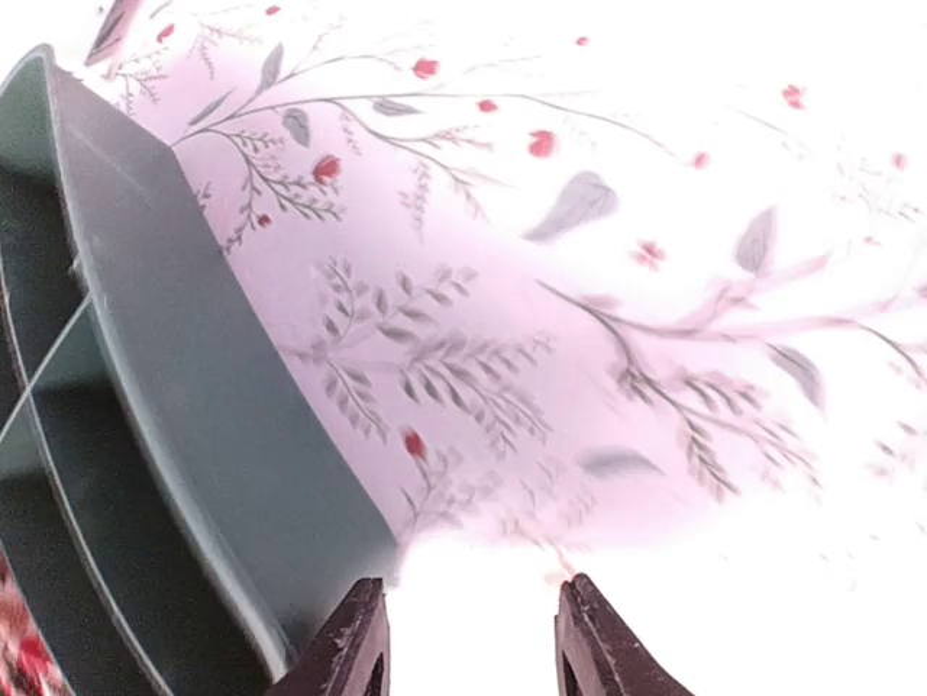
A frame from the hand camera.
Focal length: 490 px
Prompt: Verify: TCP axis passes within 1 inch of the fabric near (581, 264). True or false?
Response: false

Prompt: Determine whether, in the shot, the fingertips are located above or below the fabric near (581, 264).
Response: below

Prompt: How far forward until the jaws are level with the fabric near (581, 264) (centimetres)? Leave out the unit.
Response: 8.0

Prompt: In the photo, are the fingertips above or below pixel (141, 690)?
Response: above

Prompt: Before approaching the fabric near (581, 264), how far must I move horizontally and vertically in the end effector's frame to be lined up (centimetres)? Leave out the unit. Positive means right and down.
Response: (3.4, -4.7)

